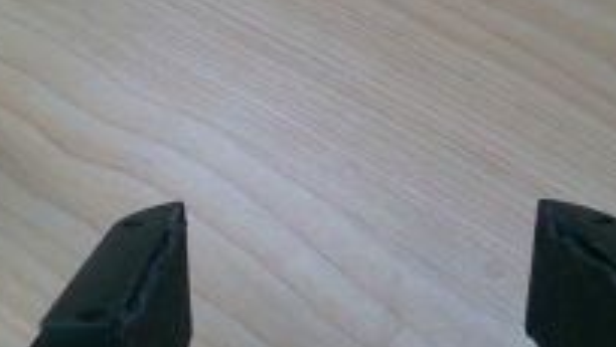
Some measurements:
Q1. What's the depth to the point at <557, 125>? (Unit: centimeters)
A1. 19.6 centimeters

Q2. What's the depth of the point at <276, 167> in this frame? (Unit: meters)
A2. 0.187 meters

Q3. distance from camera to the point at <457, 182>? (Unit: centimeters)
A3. 18.5 centimeters

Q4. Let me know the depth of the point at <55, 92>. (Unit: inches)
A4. 8.0 inches

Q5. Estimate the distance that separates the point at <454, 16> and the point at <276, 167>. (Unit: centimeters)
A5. 8.4 centimeters

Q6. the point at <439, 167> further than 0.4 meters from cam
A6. no

